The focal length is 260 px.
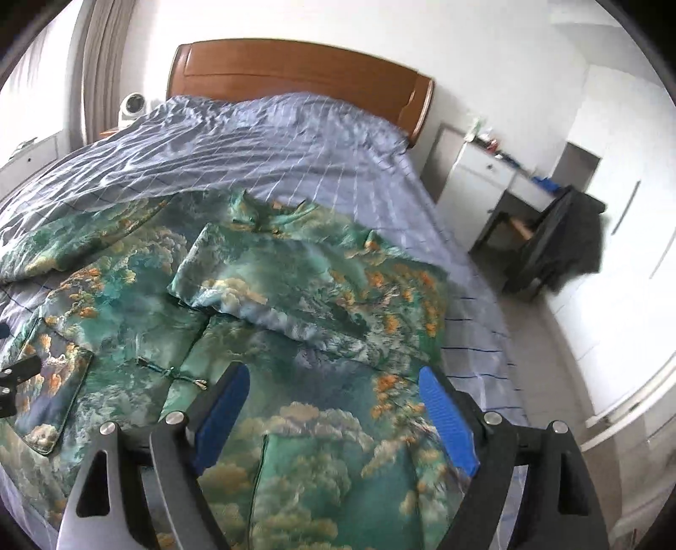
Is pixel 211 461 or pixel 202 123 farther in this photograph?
pixel 202 123

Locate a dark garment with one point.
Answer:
(562, 241)

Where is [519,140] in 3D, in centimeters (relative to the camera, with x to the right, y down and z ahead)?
(152.0, -122.9, 142.3)

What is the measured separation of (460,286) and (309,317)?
31.1 cm

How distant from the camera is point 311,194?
1.949 feet

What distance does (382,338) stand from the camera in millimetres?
284

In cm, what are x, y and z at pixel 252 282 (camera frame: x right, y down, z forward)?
(-9.4, -1.1, 29.7)

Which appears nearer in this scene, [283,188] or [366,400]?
[366,400]

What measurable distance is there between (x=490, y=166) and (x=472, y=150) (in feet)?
0.54

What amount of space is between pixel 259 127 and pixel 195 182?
2.514ft

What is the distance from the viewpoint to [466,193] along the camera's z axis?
4.577 feet

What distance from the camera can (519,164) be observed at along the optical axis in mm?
1557

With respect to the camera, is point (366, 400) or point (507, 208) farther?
point (507, 208)

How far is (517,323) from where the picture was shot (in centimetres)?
142.5

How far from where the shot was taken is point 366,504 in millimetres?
161

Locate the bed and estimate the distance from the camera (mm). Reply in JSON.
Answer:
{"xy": [296, 140], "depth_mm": 1011}

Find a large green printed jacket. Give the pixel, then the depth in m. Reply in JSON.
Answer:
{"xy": [296, 296], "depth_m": 0.301}

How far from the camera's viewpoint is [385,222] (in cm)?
56.3

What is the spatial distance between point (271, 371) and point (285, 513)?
0.14 metres

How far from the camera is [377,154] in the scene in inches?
42.18

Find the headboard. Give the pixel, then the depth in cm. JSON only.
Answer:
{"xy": [296, 72], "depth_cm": 120.5}
